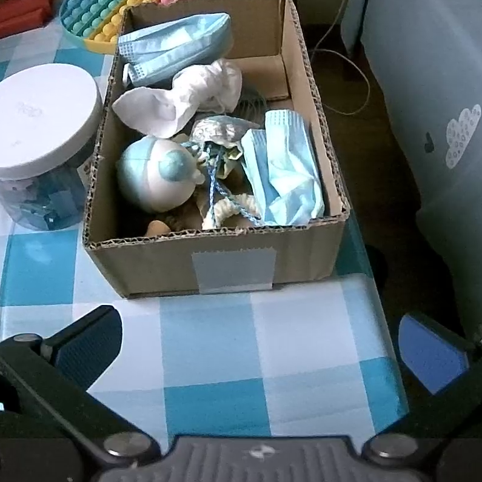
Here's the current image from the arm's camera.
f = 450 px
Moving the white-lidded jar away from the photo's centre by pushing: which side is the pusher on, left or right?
right
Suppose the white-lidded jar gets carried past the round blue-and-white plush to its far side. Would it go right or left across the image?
right
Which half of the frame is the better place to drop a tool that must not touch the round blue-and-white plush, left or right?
right
